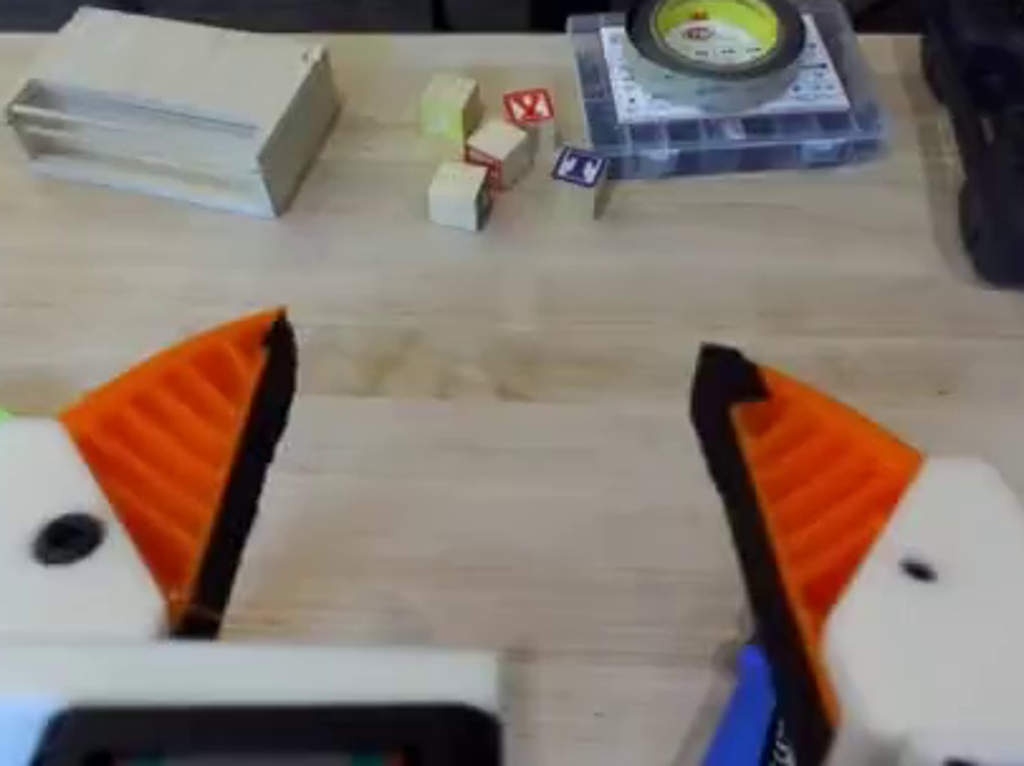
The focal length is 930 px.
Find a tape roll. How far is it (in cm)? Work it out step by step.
Position in the image: (716, 31)
Edges: (634, 4), (800, 57)
Apparent size = sqrt((800 - 634)^2 + (57 - 4)^2) = 174 px
True size: about 11.1 cm
Distance from the camera = focal length * true size / apparent size = 930 * 11.1 / 174 = 59.3 cm
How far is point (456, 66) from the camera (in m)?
0.67
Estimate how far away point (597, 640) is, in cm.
42.8
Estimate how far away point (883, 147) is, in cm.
60.7
